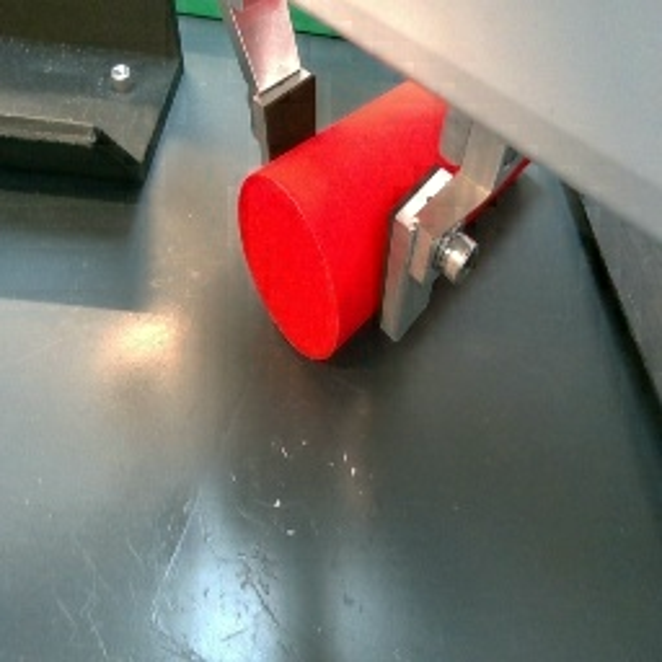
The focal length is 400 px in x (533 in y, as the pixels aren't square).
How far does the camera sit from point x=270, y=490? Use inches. 4.9 inches
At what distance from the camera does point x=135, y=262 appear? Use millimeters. 161 millimeters
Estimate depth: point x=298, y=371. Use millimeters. 145 millimeters
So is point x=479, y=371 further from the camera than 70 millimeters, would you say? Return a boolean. true
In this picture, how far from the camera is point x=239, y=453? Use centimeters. 13.0 centimeters
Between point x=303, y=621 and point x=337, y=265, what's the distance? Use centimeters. 7.7 centimeters
